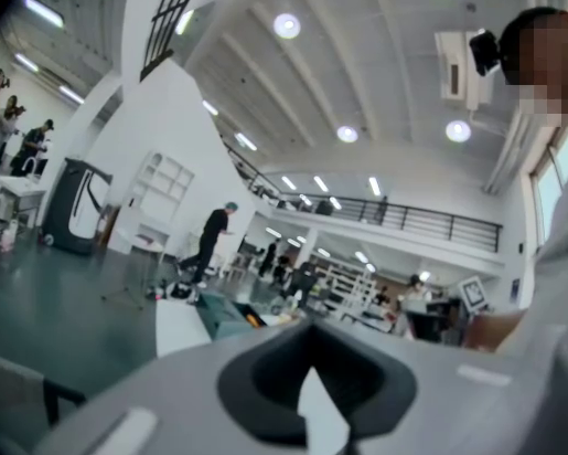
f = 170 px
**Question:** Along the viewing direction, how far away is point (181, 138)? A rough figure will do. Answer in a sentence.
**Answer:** Point (181, 138) sits 2.89 m from the camera.

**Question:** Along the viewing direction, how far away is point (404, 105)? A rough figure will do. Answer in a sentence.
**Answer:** Point (404, 105) sits 3.38 m from the camera.

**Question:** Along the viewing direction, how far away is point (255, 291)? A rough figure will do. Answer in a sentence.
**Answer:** Point (255, 291) sits 3.92 m from the camera.

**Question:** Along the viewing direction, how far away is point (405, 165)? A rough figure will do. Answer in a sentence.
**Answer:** Point (405, 165) sits 4.16 m from the camera.

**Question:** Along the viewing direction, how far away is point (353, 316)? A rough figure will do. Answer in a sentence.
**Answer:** Point (353, 316) sits 1.72 m from the camera.

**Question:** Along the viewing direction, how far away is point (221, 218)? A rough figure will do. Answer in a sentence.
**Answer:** Point (221, 218) sits 2.88 m from the camera.

